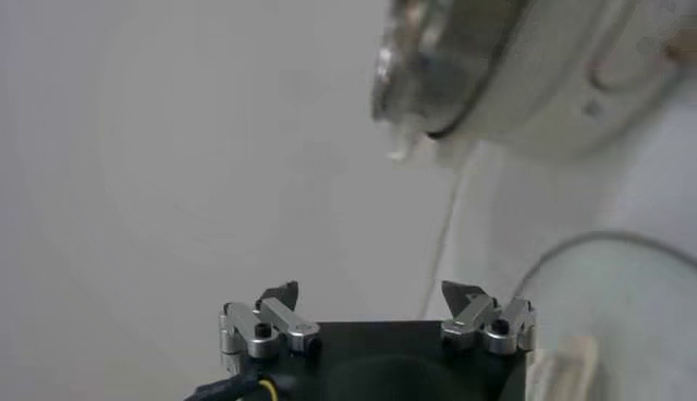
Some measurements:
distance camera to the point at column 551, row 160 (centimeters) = 41.8
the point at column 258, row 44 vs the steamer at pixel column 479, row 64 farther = point at column 258, row 44
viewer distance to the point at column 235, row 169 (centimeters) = 67.2
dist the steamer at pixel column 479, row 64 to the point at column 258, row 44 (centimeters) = 48.4
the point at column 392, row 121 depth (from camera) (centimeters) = 35.8
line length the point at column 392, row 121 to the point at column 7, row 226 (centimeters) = 76.5
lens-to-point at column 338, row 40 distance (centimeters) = 64.4
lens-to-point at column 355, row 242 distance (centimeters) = 70.7
